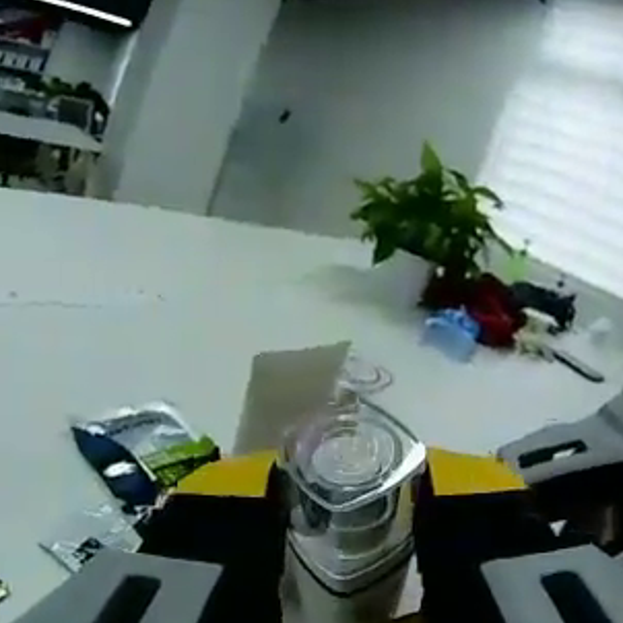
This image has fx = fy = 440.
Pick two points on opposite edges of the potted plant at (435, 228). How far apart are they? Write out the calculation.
Actual size ≈ 27.0 cm
Edges: (410, 180), (462, 278)
Size in the image = √((462 - 410)² + (278 - 180)²) = 111 px
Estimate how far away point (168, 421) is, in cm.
36.7
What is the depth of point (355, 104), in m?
2.938
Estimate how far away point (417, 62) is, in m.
2.670
